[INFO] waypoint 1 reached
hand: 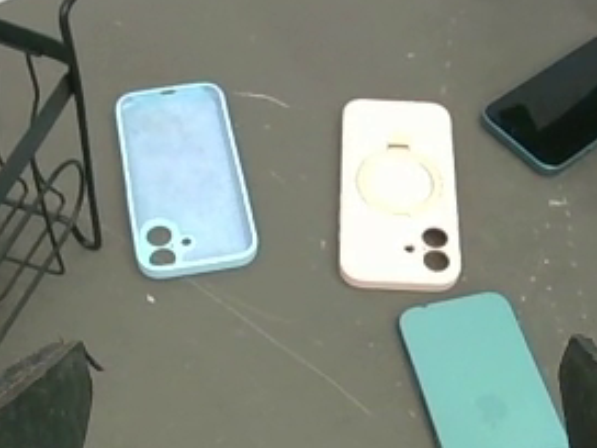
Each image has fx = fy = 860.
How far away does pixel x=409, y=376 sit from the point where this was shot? Looks like 496 mm.
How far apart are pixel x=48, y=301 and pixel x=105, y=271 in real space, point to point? Around 39 mm, point to point.
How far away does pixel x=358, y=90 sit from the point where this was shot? About 630 mm.
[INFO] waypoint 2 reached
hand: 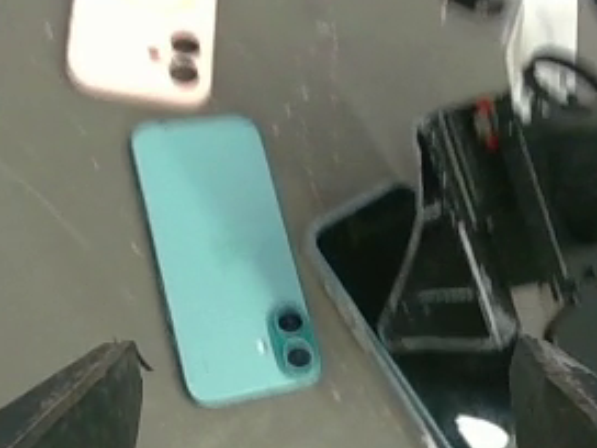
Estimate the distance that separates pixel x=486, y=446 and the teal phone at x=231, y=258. I get 164 mm.
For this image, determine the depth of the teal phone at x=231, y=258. Maybe 434 mm.
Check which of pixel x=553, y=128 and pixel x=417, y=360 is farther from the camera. Pixel x=417, y=360 is the farther one.
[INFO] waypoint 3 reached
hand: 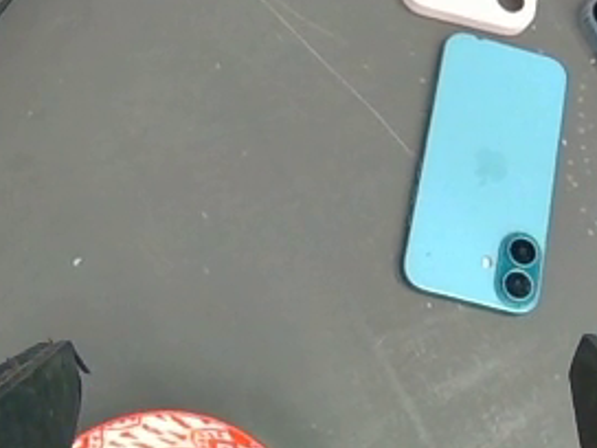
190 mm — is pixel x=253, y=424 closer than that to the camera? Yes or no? no
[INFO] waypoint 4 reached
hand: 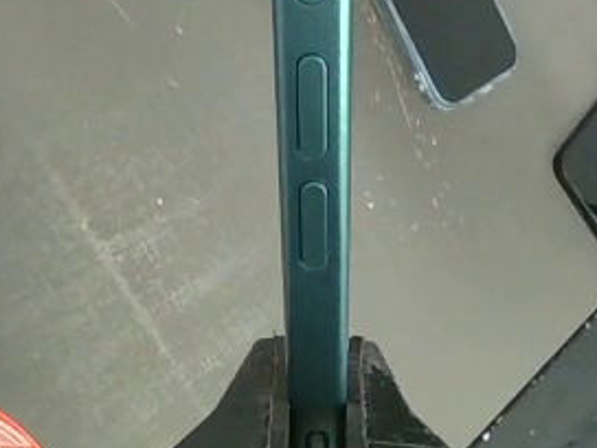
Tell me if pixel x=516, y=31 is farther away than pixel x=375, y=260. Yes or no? yes
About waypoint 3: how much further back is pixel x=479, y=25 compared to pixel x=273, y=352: Pixel x=479, y=25 sits 68 mm further back.
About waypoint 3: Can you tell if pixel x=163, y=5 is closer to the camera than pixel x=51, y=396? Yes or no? no
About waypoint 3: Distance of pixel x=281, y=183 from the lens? About 428 mm from the camera.
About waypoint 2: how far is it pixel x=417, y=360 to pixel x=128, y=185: ~174 mm
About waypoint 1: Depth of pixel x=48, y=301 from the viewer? 521 mm from the camera.
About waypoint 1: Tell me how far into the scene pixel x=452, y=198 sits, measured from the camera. 562 mm from the camera.
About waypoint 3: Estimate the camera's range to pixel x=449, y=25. Close to 472 mm.
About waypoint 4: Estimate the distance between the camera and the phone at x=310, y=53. 89 mm from the camera.
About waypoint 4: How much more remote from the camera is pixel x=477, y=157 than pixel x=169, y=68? Pixel x=477, y=157 is 89 mm farther back.
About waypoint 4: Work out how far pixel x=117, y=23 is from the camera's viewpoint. Pixel x=117, y=23 sits about 372 mm away.
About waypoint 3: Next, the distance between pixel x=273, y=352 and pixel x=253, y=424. It's about 35 mm.
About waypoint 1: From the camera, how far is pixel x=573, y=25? I'd say 678 mm.
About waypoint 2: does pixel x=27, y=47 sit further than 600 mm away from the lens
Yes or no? no
